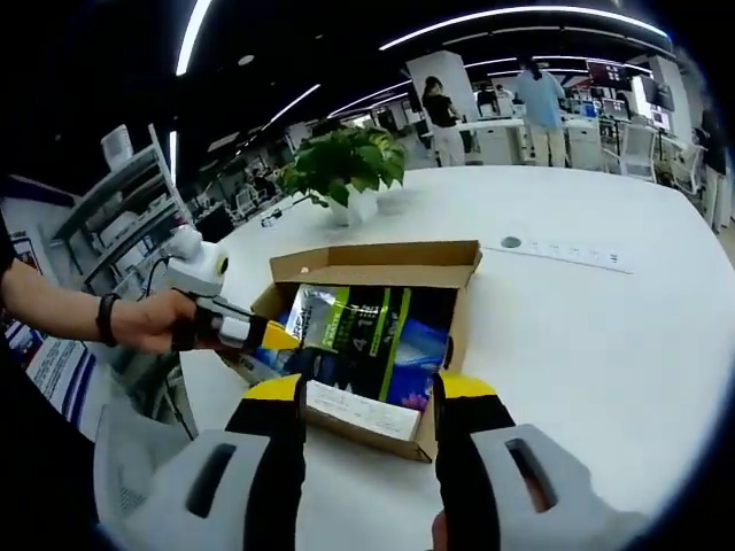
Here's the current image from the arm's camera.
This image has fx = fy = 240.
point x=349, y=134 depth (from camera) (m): 0.566
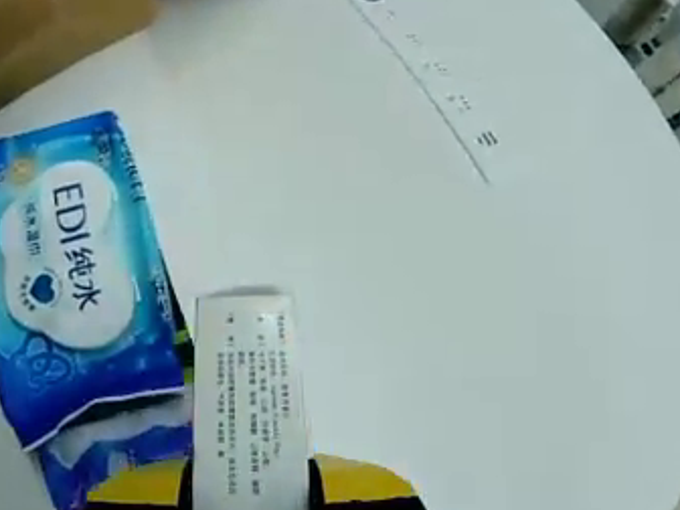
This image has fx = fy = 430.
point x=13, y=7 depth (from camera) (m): 0.179
